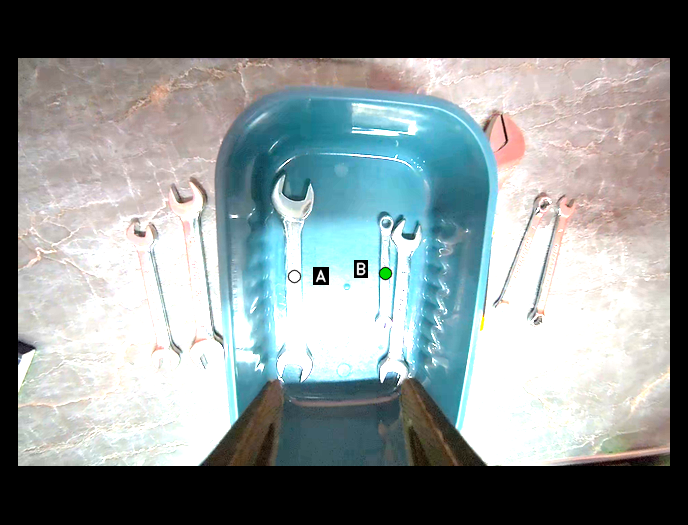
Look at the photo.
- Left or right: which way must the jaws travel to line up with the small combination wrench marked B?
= right
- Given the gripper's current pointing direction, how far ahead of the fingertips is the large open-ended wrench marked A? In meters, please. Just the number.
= 0.108
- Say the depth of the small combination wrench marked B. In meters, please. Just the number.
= 0.206
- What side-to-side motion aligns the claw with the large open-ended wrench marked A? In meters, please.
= left: 0.040
